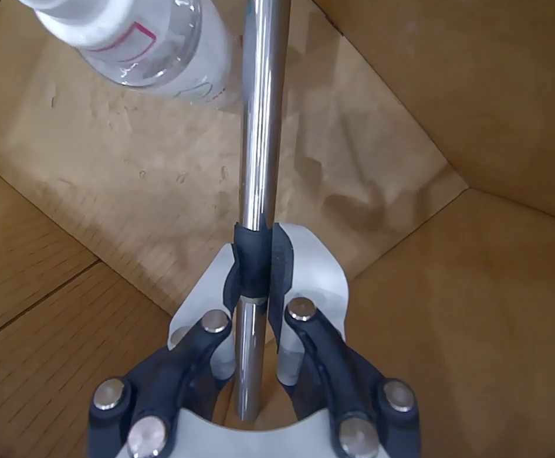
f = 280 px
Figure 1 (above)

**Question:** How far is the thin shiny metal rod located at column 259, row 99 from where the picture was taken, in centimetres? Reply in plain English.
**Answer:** The depth is 9.4 cm.

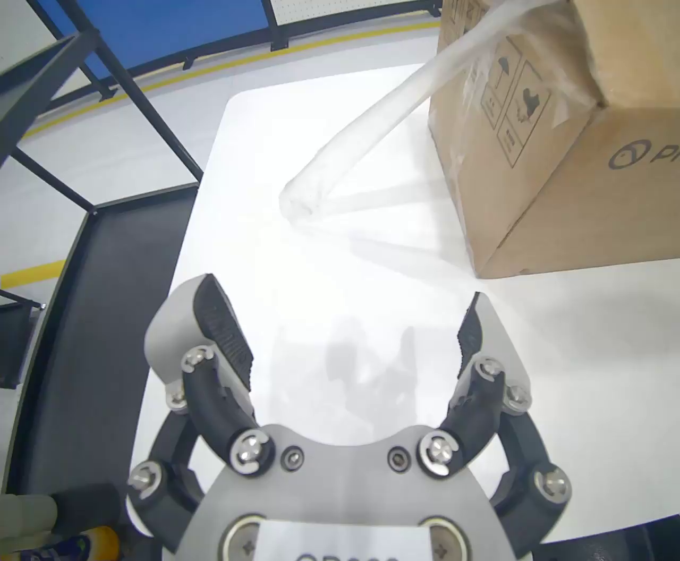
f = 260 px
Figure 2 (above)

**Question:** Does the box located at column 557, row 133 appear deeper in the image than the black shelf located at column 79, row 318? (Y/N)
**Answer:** N

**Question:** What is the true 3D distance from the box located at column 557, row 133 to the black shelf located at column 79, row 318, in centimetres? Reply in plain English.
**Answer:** Roughly 80.6 cm in a straight line.

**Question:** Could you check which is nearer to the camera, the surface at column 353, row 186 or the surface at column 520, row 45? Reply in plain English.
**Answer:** The surface at column 520, row 45 is closest.

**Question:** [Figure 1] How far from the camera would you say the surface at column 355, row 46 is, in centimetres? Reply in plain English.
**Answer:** 15.8 cm from the camera.

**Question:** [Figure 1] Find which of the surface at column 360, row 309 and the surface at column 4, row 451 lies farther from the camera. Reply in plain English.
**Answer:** Probably the surface at column 360, row 309.

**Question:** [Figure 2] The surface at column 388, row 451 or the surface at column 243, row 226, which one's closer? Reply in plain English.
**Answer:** The closer one is the surface at column 388, row 451.

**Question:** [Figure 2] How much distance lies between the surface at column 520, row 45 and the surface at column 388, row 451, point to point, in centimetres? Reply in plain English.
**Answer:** The distance is about 19.3 cm.

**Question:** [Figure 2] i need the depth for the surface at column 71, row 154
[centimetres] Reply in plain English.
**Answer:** About 156.4 cm from the camera.

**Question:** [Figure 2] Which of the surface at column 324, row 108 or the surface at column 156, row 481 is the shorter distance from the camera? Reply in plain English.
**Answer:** Going with the surface at column 156, row 481.

